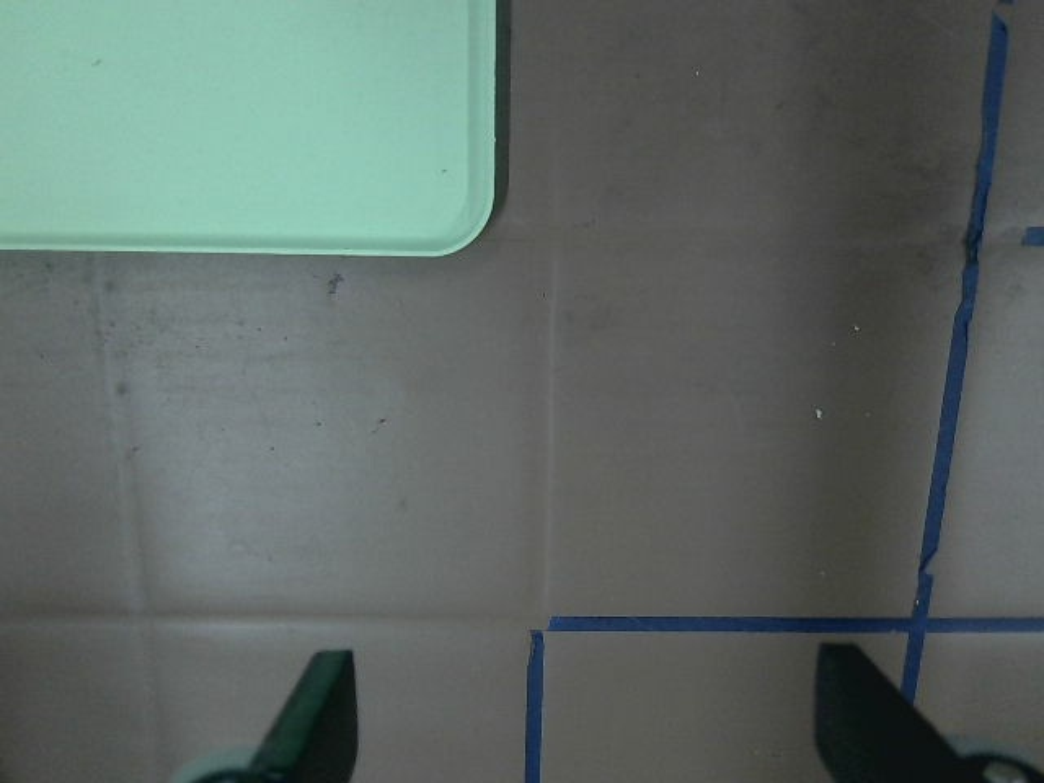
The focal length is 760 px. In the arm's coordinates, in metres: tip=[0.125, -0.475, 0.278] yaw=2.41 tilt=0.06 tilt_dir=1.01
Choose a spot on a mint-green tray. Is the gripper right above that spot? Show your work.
Mint-green tray: at (222, 126)
Going straight down, the gripper lands at: (545, 416)
Error right in the image ≈ -0.166 m
Error up in the image ≈ 0.161 m
Image right, in the arm's axes = (cos(yaw), sin(yaw)) = (cos(2.41), sin(2.41)) = (-0.744, 0.668)
Image up, in the arm's axes = (-sin(yaw), cos(yaw)) = (-0.668, -0.744)
Move = error right × image right + error up × image up = -0.166 × (-0.744, 0.668) + 0.161 × (-0.668, -0.744) = (0.016, -0.231) m
New position = tip + move = (0.125, -0.475) + (0.016, -0.231) = (0.141, -0.706) m
Length of the move = √(0.016² + (-0.231)²) = 0.232 m
Lined up (within 0.02 m)? 0.232 ≥ 0.02, so no
